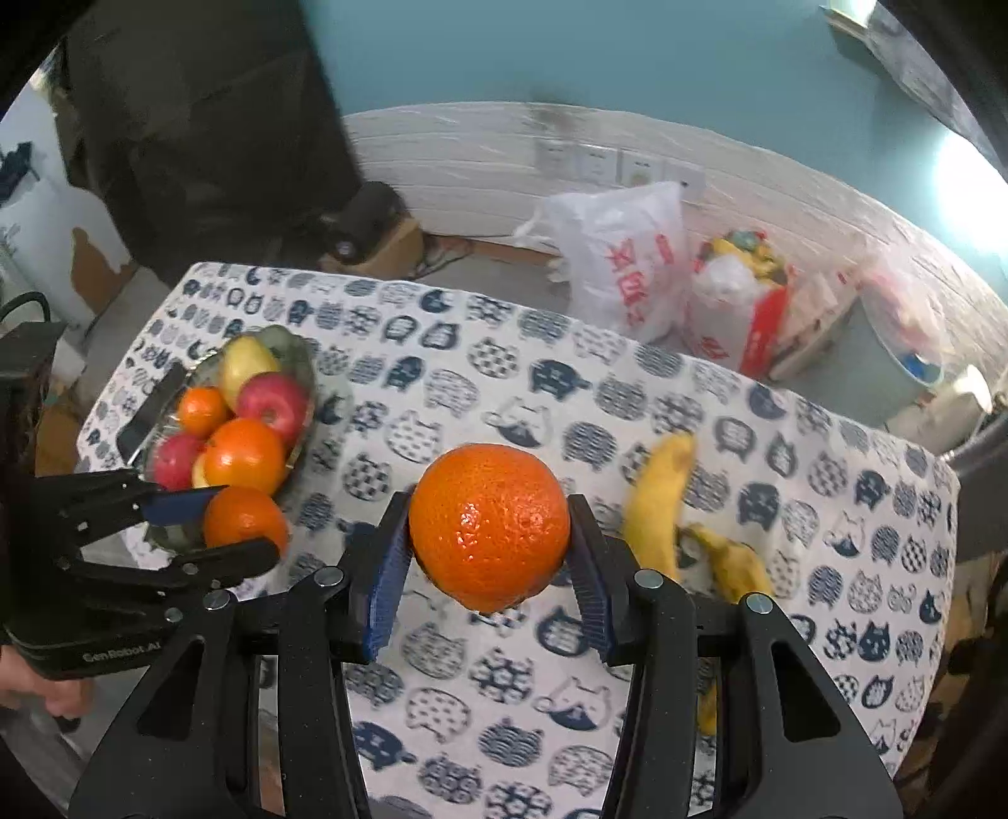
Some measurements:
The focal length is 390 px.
If the image were rotated 180 degrees in its own plane, which side of the red apple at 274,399 would the large orange at 488,510 be on, left or right?
A. left B. right
=> A
Suppose the large orange at 488,510 is dragged straight away from the red apple. Which way does it move in the camera's view, left or right?
A. left B. right
=> B
If a portrait-mode effect kept the foreground crisp and blurred the background, which of the large orange at 488,510 or the red apple would end up sharper?
A. the red apple B. the large orange
=> B
